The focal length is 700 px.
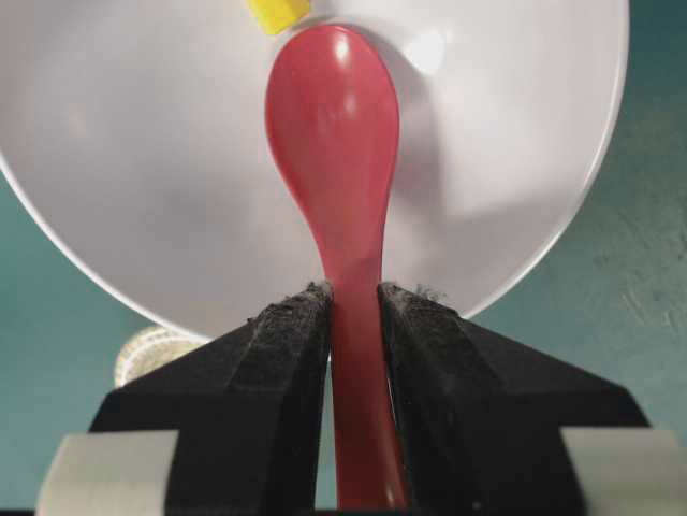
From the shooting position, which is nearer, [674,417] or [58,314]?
[674,417]

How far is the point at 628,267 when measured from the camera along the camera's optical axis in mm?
231

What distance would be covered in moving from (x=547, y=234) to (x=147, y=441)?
11.3cm

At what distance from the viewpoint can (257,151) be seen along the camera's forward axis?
20.8cm

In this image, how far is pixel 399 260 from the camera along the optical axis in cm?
19.2

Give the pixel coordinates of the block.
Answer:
(277,14)

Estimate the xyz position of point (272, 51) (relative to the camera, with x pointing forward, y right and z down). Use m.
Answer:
(0.203, -0.020, -0.064)

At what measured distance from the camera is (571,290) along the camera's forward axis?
0.784 ft

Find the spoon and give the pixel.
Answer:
(335, 141)

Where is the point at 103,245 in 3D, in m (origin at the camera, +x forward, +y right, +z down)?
(0.186, -0.063, -0.006)

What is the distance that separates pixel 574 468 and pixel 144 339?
0.185m

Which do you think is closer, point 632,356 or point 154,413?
point 154,413

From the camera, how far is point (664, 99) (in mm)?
204

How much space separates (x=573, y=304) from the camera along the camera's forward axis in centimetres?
24.1

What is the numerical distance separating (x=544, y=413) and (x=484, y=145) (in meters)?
0.116

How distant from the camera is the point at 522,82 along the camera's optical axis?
0.174 meters

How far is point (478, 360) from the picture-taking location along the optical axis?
0.098 meters

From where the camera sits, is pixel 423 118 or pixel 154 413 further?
pixel 423 118
